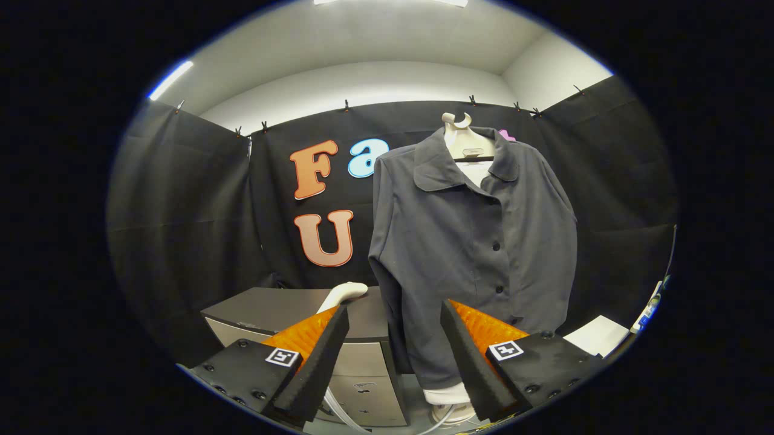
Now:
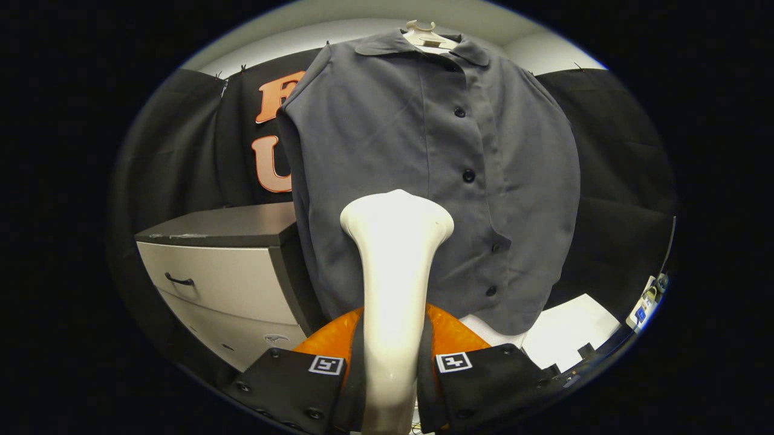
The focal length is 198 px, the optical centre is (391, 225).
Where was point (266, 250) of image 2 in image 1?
[378, 343]
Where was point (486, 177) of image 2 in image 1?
[510, 288]
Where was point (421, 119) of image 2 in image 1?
[472, 258]
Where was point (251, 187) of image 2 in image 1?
[295, 257]
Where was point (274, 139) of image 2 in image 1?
[317, 218]
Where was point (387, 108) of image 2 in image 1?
[449, 251]
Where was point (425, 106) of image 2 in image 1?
[474, 248]
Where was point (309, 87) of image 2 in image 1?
[390, 235]
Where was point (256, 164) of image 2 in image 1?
[301, 240]
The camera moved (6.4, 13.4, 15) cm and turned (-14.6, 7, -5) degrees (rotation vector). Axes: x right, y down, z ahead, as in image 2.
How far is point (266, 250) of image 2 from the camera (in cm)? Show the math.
In image 1: (378, 343)
Lens distortion: too large to triangulate
Estimated depth: about 19.5 cm
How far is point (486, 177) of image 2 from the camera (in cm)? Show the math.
In image 1: (510, 288)
Lens distortion: too large to triangulate
Estimated depth: about 21.6 cm
